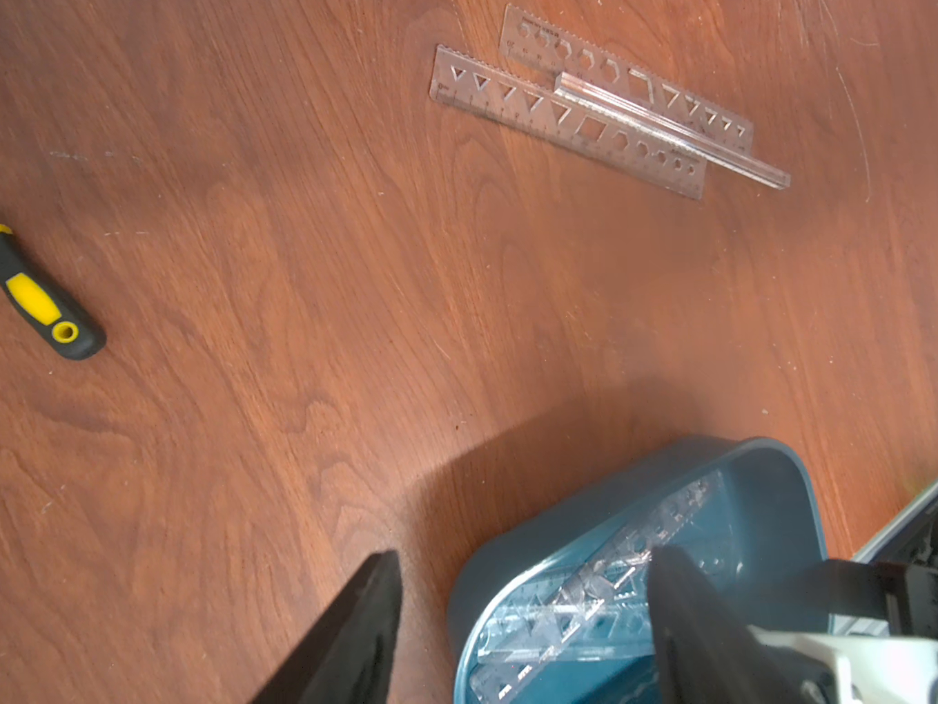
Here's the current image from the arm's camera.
What's the left/right, up/down, in/out move that gets the jaws onto the yellow-and-black screwdriver at (x=29, y=296)?
Answer: 21.1 centimetres left, 0.1 centimetres up and 11.1 centimetres forward
